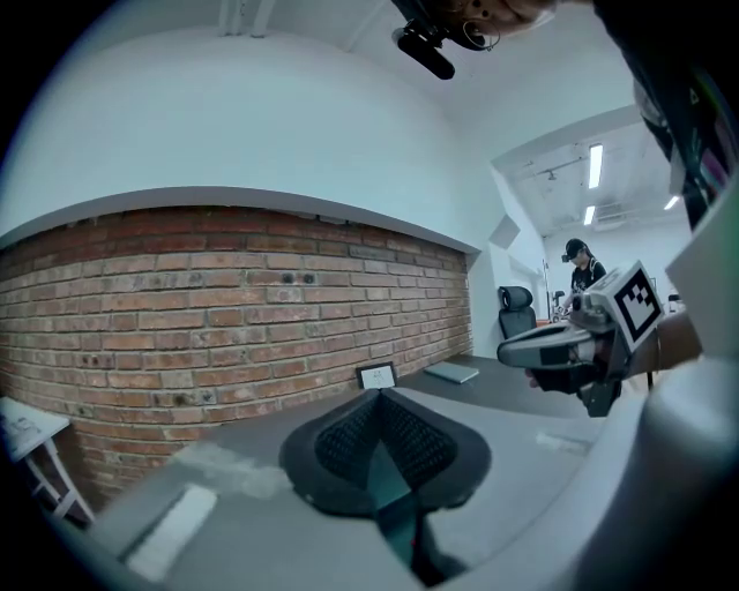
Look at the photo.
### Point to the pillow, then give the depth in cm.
I don't see a pillow.

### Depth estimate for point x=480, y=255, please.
101.1 centimeters

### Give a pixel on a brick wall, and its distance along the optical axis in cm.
x=231, y=300, 42.2 centimeters

